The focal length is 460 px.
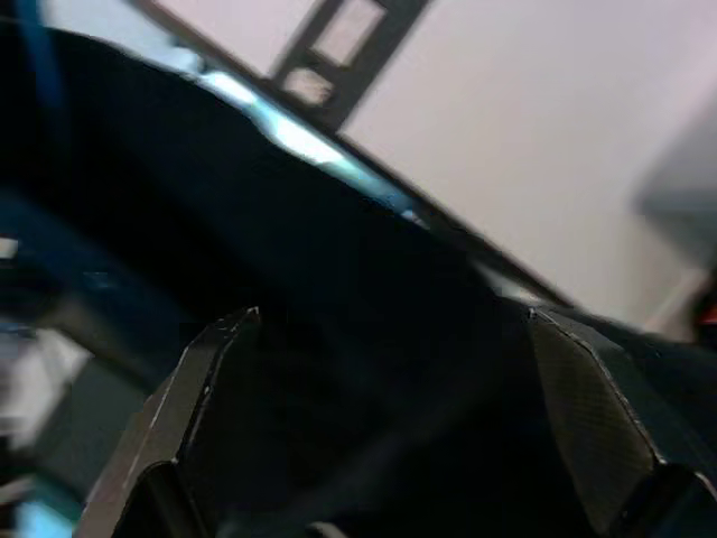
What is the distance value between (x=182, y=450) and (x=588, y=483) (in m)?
0.077

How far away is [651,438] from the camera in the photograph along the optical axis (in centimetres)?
6.7

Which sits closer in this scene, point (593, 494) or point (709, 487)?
point (709, 487)

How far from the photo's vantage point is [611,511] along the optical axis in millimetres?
84

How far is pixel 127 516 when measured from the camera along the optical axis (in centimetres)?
6.0

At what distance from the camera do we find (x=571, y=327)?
10.8cm

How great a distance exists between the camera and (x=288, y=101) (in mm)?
1019

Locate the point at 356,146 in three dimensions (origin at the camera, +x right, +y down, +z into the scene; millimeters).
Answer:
(-1, -261, 1033)

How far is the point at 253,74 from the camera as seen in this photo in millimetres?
1012

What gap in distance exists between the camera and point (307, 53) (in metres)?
1.011

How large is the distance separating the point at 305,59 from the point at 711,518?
3.527ft

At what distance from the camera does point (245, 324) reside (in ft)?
0.313

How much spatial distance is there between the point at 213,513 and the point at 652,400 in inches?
2.86

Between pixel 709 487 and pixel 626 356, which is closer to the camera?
pixel 709 487

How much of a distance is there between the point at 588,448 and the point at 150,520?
0.079 meters

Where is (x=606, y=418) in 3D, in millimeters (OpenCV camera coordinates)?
(43, 27, 77)

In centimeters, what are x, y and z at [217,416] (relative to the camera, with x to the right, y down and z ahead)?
(-2.4, 2.7, 7.7)

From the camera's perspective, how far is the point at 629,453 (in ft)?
0.235

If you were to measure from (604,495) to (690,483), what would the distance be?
2.6cm
